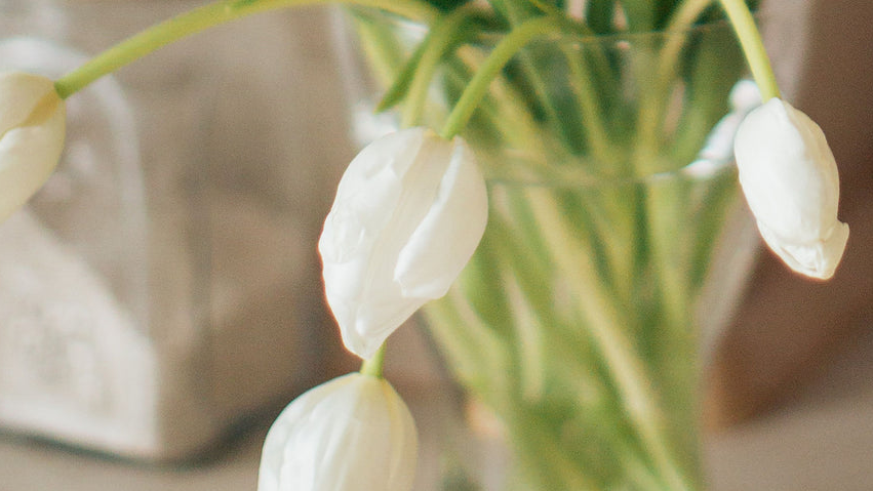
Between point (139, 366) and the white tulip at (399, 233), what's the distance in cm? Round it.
32 cm.
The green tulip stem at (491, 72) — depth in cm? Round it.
68 cm.
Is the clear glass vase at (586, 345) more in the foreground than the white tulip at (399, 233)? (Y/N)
N.
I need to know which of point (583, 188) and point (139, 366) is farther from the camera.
Point (139, 366).
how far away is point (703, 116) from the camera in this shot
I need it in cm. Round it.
75 cm.
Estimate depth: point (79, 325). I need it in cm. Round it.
92 cm.
